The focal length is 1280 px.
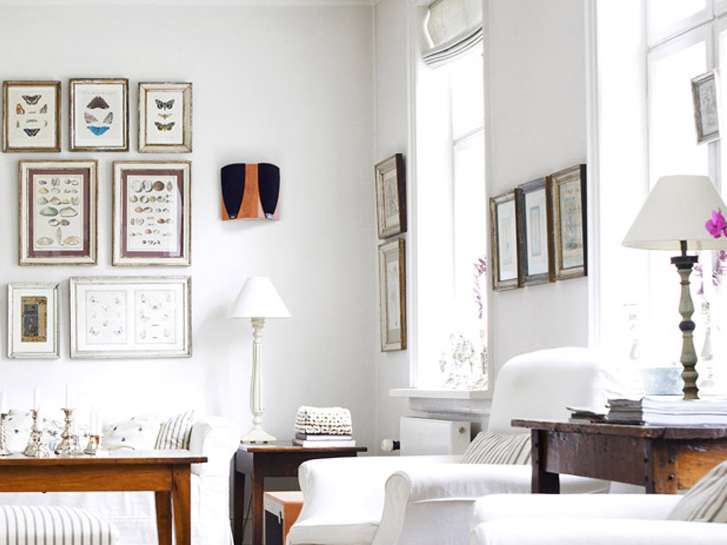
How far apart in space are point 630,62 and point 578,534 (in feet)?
9.31

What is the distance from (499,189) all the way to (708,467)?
284cm

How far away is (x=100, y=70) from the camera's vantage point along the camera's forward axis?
7.05 m

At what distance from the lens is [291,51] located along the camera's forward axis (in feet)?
23.7

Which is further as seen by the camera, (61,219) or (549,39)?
(61,219)

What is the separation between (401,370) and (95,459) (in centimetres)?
204

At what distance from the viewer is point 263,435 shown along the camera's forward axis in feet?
21.4

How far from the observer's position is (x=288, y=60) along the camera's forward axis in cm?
720

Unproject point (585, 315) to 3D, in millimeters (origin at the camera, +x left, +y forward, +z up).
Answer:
(-799, 4606, -156)

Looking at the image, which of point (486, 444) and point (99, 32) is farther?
point (99, 32)

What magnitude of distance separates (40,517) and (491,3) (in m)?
2.86

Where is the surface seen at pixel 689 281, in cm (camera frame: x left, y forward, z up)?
(-92, 362, -3)

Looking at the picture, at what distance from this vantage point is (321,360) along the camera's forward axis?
280 inches

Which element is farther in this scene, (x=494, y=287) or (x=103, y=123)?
(x=103, y=123)

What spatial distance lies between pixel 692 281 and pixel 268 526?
1839mm

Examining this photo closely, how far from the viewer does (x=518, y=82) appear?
17.3 ft

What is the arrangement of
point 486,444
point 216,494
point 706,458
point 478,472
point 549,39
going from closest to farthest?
point 706,458
point 478,472
point 486,444
point 549,39
point 216,494

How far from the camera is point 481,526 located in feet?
6.70

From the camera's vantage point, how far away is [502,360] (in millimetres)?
5450

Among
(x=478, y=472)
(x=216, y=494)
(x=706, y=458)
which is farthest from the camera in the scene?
(x=216, y=494)

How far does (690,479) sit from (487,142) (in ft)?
9.87

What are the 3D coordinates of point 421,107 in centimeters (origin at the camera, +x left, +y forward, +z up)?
(-29, 646, 83)

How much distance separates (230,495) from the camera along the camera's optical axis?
22.1 ft
